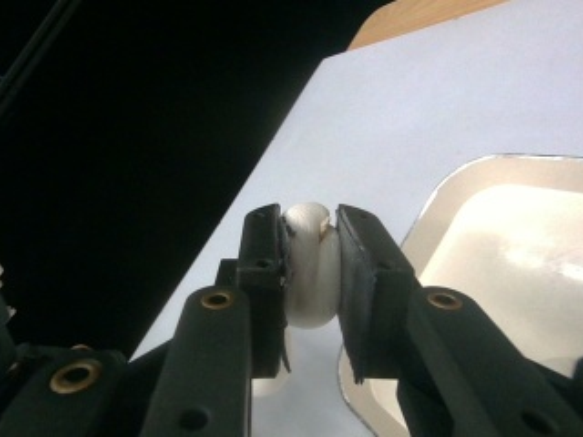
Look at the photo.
Is it point column 20, row 51 or point column 492, row 396 that's farther from the camera?

Point column 20, row 51.

Less than 13 centimetres between the lens and point column 387, row 179?

No.

How far back from point column 379, row 270 is point column 560, row 77 along the optical axis? A rough figure will do. Don't use digits.

Fifteen centimetres.

